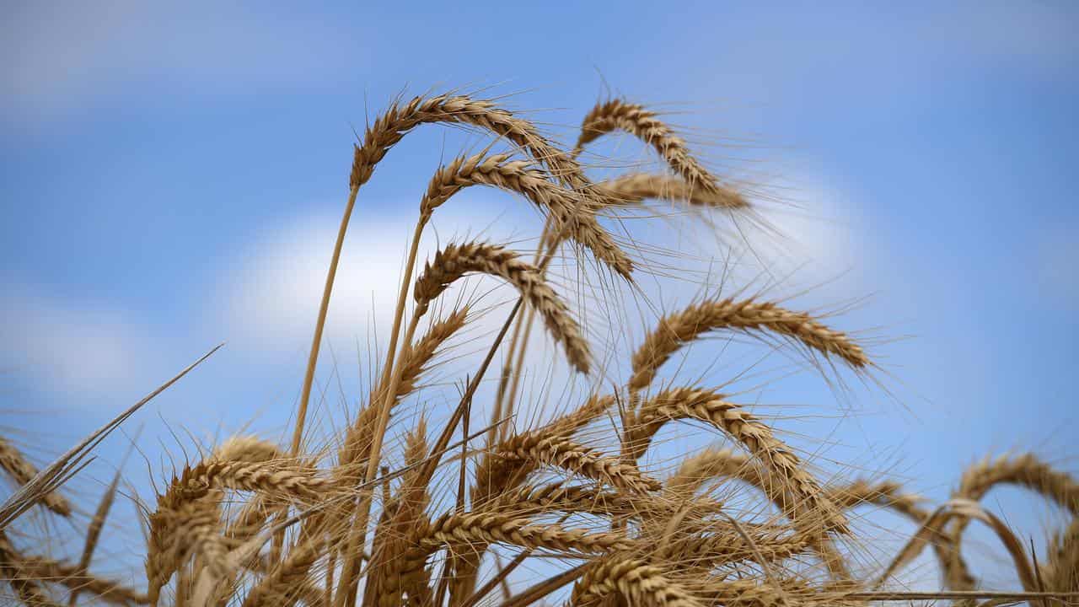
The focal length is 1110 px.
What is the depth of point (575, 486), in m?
0.33
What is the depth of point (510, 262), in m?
0.34
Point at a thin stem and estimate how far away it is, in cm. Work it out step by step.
Pixel: (322, 322)
Edge pixels: (293, 453), (354, 185)
Size in pixels = sqrt((354 - 293)**2 + (453 - 185)**2) = 275 px
Actual size ~ 9.5 cm
Depth = focal length * actual size / size in pixels = 1110 * 9.5 / 275 = 38.3 cm
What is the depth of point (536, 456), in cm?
33.3
